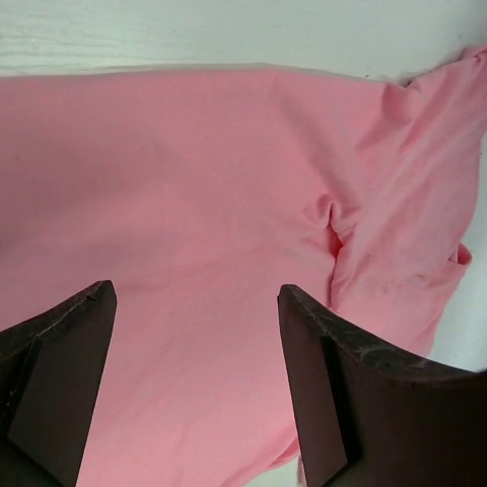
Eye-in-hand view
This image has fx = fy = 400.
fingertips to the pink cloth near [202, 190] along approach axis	84 millimetres
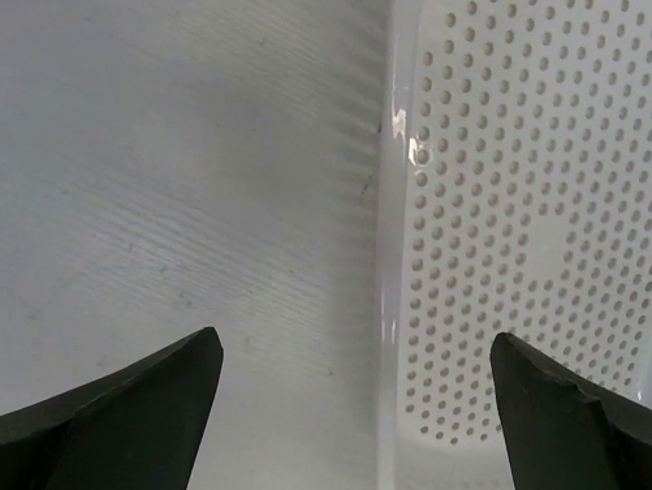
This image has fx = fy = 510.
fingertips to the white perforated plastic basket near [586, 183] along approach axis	155 millimetres
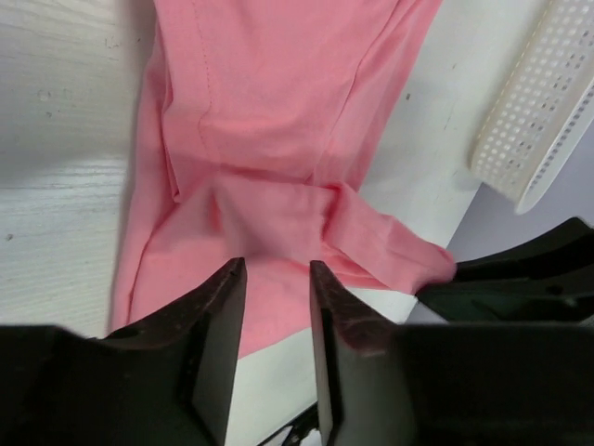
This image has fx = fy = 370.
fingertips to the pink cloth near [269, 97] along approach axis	94 millimetres
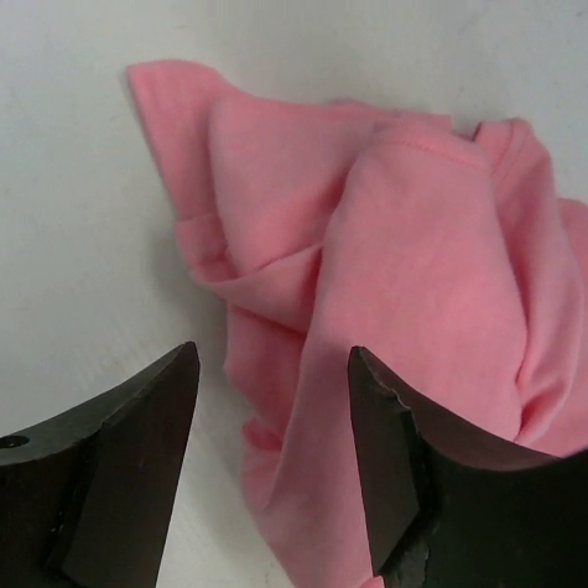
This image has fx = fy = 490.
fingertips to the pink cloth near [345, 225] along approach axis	43 millimetres
